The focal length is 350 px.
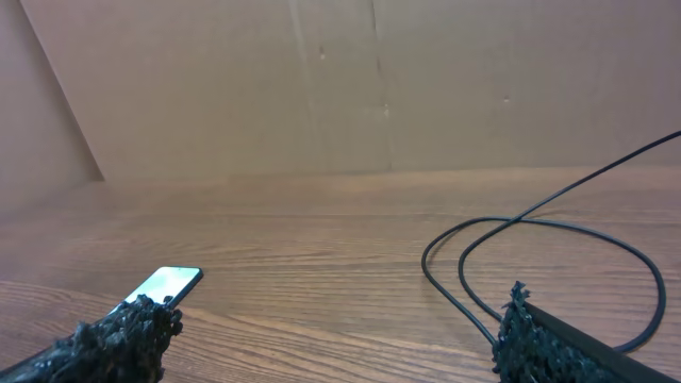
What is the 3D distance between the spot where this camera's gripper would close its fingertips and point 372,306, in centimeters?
27.3

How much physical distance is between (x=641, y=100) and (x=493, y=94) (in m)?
0.193

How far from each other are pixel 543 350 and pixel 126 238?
671 mm

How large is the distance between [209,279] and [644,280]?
471 millimetres

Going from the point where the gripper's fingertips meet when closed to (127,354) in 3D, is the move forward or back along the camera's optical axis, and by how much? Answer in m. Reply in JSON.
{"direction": "back", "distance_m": 0.018}

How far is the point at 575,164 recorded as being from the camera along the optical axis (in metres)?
0.542

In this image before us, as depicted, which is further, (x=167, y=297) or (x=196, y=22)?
(x=196, y=22)

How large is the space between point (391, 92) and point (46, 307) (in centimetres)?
59.6

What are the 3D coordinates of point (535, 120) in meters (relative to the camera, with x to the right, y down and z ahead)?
(0.309, -0.108, 0.535)

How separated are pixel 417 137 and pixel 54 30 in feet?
2.806

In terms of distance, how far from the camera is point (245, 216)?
595mm

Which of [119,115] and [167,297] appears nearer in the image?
[167,297]

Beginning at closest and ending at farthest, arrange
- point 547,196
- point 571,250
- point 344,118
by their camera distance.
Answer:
1. point 571,250
2. point 547,196
3. point 344,118

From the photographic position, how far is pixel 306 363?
0.305 metres

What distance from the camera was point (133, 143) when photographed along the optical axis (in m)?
0.856

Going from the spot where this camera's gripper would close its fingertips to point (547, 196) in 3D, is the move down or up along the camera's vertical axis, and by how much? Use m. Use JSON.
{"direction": "up", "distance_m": 0.026}

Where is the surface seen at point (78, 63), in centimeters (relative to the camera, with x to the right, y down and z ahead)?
(-61.1, -29.8, 80.5)

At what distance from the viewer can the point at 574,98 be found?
0.505 meters

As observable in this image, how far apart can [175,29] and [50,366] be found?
2.499ft

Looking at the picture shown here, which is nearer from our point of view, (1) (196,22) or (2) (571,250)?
(2) (571,250)

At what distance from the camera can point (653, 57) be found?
456 millimetres

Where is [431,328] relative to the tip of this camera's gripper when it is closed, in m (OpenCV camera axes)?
(0.086, 0.092, 0.220)

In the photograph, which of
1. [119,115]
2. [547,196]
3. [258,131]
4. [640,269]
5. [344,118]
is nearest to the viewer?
[640,269]

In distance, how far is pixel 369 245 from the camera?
0.451 m

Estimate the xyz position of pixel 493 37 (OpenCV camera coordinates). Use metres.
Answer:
(0.230, -0.225, 0.507)

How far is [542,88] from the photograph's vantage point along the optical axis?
1.685ft

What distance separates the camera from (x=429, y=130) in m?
0.597
